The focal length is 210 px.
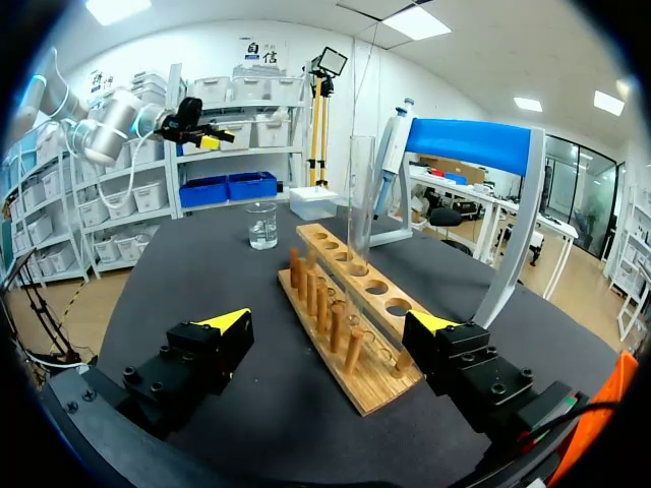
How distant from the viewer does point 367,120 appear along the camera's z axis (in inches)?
99.04

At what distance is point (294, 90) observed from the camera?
1.53 metres

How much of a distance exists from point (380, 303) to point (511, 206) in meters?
1.69

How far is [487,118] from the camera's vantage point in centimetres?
386.5

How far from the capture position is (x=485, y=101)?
3159mm

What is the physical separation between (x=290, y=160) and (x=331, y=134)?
626 mm

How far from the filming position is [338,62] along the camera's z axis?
1356 millimetres

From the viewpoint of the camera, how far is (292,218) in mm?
597

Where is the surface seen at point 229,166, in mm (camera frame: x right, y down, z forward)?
(-1071, -762, 2021)

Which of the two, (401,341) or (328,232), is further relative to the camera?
(328,232)

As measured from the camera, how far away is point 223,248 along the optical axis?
0.41 metres

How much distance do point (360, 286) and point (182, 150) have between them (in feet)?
6.10

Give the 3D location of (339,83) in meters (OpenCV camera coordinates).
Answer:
(0.114, -1.889, 2.142)

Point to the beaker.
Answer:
(261, 225)

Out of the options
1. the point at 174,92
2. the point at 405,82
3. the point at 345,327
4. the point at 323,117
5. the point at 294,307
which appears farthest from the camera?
the point at 405,82

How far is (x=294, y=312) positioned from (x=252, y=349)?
0.254ft

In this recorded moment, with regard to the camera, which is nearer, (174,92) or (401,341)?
(401,341)

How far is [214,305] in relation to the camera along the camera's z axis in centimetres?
26.0

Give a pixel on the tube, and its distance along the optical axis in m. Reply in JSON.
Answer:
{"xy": [361, 198], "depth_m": 0.171}

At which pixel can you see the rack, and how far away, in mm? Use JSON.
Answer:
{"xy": [381, 381], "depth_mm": 160}
